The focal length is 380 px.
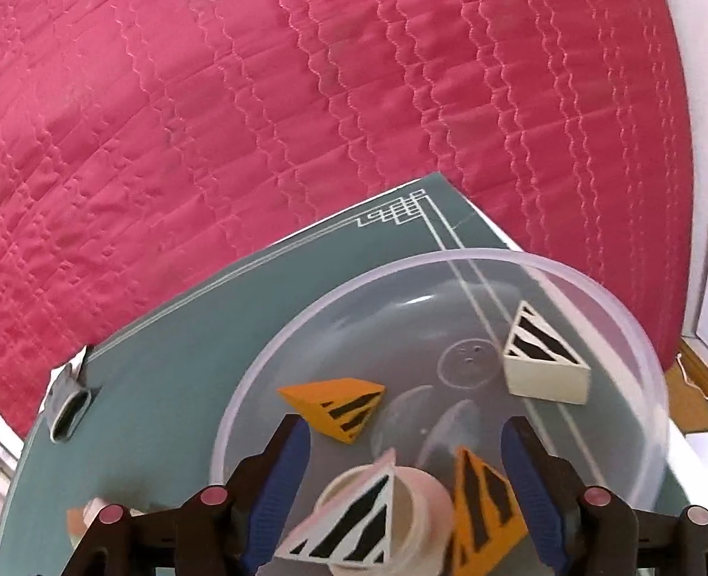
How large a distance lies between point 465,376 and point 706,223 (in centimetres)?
71.8

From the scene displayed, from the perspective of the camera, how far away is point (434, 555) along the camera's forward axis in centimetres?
11.4

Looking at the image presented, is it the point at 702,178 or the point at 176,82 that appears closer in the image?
the point at 176,82

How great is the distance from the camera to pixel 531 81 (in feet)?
1.32

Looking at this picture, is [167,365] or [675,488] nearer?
[675,488]

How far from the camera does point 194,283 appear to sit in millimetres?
521

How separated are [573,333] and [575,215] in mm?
409

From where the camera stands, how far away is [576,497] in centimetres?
6.2

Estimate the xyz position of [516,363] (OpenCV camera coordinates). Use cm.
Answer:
(7.3, 3.4, 15.6)

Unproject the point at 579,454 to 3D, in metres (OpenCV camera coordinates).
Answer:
(0.098, 0.072, 0.131)

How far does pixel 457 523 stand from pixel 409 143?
43.4 cm

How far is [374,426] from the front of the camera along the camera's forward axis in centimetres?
19.4

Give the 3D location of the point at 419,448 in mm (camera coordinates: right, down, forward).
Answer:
(31, 79, 171)

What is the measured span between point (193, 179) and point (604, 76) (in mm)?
590

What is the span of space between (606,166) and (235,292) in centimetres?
54.9

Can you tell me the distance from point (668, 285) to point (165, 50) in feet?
3.15

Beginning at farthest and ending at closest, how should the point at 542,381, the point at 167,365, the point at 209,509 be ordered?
the point at 167,365 → the point at 542,381 → the point at 209,509

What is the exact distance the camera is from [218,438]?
0.634ft

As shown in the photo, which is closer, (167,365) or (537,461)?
(537,461)

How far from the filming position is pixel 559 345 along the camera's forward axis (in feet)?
0.49

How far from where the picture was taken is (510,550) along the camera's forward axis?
0.370ft

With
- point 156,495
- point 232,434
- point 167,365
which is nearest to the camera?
point 232,434

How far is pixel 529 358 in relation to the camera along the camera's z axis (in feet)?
0.50
